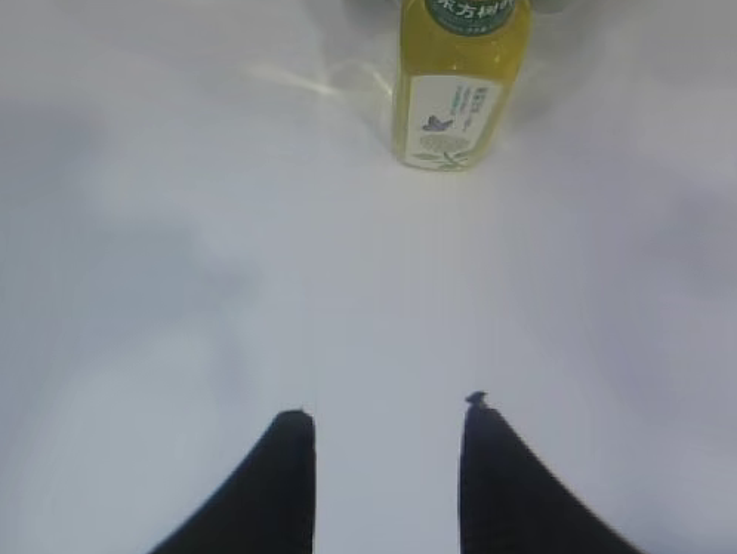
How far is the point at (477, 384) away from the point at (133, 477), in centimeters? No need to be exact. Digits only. 21
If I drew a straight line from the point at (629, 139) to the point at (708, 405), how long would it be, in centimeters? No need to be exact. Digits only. 17
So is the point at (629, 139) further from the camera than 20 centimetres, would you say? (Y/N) Y
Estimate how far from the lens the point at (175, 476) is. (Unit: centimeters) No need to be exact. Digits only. 42
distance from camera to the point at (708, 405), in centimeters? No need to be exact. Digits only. 43
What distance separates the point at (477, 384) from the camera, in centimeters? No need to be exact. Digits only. 43
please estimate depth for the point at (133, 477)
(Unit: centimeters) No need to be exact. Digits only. 42
